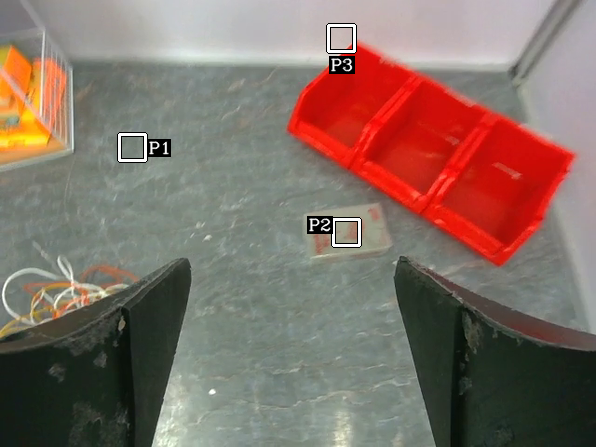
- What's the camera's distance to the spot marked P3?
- 65.4 cm
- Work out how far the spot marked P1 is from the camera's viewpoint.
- 59.2 cm
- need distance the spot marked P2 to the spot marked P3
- 38.2 cm
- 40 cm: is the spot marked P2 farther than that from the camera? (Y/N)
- Y
